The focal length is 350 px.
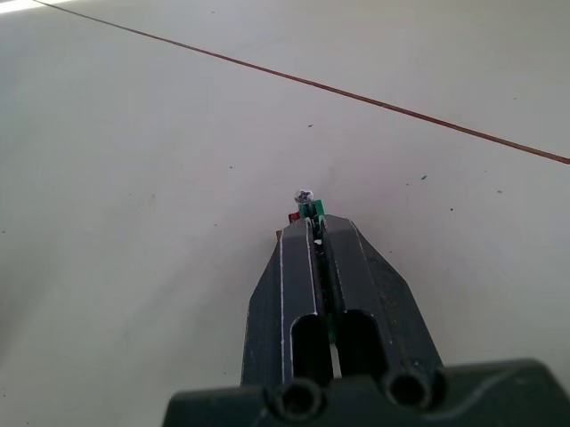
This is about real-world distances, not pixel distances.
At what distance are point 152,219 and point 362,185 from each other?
0.265 feet

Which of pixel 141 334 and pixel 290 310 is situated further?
pixel 141 334

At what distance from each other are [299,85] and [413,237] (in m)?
0.101

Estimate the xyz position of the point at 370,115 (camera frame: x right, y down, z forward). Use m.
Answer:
(0.038, -0.044, 0.158)

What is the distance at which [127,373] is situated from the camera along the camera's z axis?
9.9cm

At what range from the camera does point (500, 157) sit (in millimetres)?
137

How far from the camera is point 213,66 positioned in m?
0.195

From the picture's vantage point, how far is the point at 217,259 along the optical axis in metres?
0.120

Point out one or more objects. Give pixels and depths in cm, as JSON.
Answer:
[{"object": "green block", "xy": [313, 214], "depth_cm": 10.2}]

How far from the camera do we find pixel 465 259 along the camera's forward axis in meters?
0.109

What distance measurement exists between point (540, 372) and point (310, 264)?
4.0cm

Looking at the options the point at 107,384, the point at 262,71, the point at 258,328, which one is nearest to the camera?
the point at 258,328

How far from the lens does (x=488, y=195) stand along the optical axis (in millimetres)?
126

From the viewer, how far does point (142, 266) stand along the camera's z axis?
121 mm

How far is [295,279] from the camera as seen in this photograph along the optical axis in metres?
0.069

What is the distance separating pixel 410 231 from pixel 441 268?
0.052 ft

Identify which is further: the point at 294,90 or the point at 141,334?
the point at 294,90

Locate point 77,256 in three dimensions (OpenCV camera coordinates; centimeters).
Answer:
(-7.5, 1.6, 12.6)
